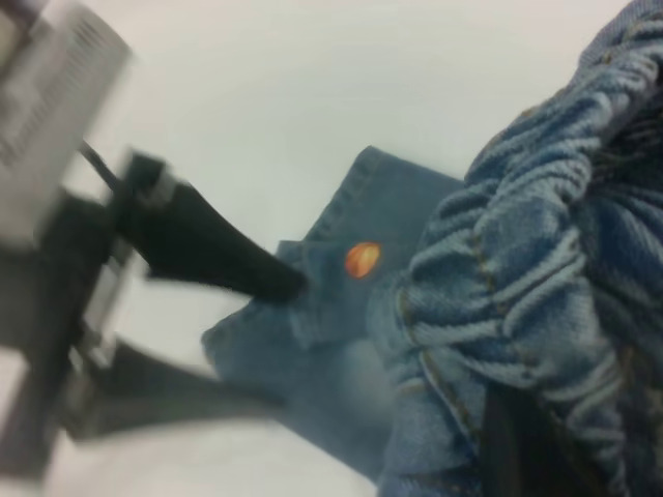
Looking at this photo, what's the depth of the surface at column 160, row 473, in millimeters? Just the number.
432
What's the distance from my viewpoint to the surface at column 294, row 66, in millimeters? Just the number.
494
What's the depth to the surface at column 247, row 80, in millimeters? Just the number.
524
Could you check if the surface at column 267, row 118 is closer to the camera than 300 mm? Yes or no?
no
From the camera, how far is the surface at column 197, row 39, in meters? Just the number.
0.588
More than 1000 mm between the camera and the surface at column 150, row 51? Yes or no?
no
